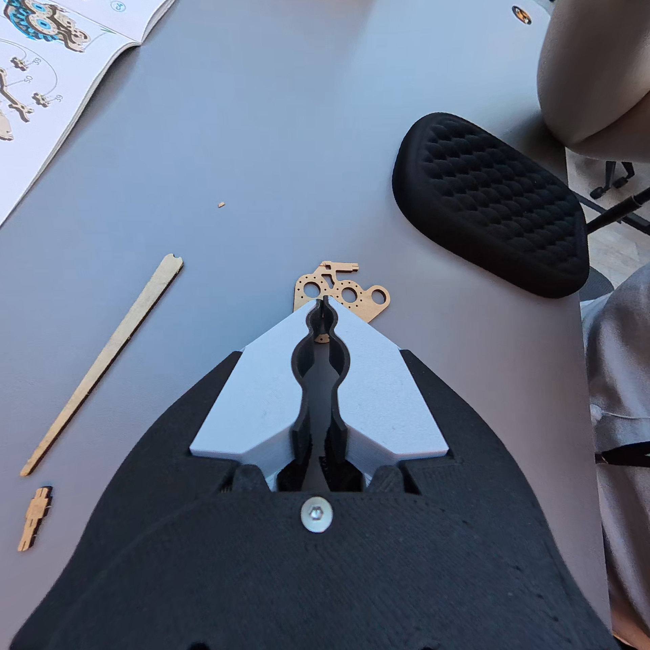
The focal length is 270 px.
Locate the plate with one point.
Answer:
(343, 294)

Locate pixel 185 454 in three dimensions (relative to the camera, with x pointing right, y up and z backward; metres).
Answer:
(-0.033, -0.031, -0.065)

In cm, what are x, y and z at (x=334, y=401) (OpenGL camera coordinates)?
(0.3, -2.2, -7.7)

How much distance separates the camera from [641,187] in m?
1.95

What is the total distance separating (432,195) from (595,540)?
243 mm

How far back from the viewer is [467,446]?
0.215 feet

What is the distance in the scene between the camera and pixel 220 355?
0.444 feet

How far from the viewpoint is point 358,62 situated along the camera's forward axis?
24.0 cm

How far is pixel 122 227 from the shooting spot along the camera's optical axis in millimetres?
139

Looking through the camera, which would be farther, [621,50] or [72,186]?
[621,50]

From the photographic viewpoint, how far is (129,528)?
0.05 meters

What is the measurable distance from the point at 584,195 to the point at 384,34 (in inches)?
88.21

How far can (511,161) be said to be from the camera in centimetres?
23.3

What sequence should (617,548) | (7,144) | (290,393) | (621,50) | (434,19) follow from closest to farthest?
(290,393), (7,144), (617,548), (621,50), (434,19)

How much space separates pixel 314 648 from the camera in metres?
0.04

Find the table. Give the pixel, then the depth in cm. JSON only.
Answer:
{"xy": [281, 141], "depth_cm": 18.8}

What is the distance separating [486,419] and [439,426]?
0.423 ft

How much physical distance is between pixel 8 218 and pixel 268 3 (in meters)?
0.26

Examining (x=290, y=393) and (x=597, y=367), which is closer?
(x=290, y=393)
